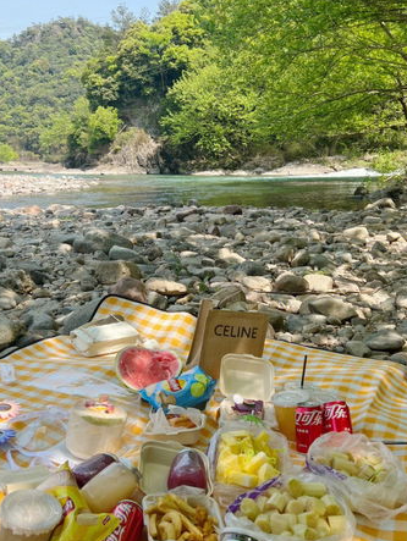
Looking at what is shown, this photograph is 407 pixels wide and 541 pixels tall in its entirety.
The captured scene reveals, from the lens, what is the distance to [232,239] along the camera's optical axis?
24.8 ft

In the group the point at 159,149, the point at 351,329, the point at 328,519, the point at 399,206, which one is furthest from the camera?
the point at 159,149

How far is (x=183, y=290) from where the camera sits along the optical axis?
4.39m

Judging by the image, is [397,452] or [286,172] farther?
[286,172]

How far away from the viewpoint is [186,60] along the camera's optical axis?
39.2 meters

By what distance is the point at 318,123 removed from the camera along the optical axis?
26.4 feet

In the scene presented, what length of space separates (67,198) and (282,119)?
9883 mm

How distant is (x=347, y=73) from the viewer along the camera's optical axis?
289 inches

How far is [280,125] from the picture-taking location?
8.01 m

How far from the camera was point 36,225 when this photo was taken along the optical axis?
965 centimetres

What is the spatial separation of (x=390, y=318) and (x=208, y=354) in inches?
70.6

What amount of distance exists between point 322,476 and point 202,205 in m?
11.2

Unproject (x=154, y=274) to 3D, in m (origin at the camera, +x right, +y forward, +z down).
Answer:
(-0.45, 5.12, 0.03)

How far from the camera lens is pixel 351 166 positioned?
79.9ft

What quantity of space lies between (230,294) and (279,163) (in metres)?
27.4

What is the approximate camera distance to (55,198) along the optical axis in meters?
16.4

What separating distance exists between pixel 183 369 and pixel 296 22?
3650 millimetres

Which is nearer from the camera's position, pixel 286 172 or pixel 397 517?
pixel 397 517

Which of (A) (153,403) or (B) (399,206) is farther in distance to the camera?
(B) (399,206)

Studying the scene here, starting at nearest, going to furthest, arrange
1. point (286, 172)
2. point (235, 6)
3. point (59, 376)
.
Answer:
point (59, 376) < point (235, 6) < point (286, 172)

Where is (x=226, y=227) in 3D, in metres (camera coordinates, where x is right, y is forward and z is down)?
(0.35, 8.47, -0.66)

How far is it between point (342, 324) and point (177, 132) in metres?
31.7

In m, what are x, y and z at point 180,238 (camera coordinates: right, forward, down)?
(-0.31, 7.45, -0.43)
